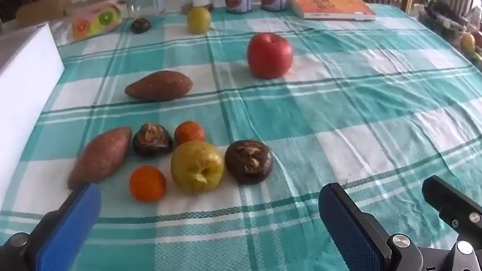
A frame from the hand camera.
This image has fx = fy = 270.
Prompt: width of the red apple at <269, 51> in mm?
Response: 65

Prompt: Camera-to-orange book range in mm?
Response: 544

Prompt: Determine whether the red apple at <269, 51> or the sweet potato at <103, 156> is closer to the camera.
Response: sweet potato

